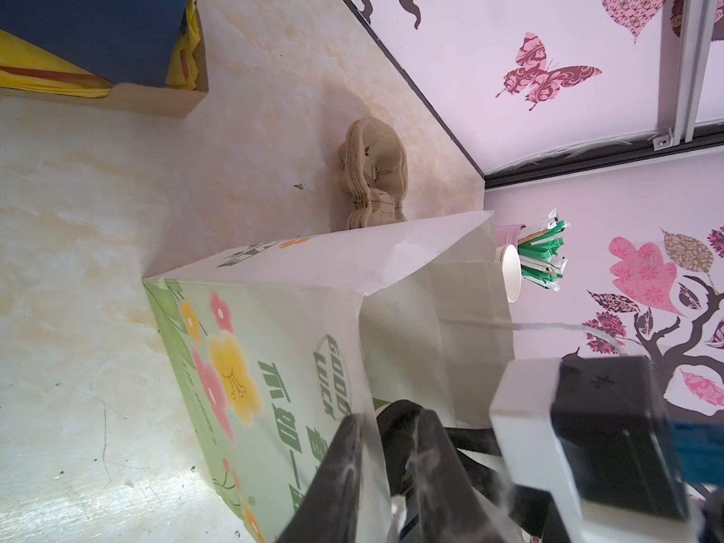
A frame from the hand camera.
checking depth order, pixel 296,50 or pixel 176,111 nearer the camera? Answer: pixel 176,111
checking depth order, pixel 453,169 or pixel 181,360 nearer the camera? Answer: pixel 181,360
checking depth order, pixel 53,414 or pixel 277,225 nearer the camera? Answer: pixel 53,414
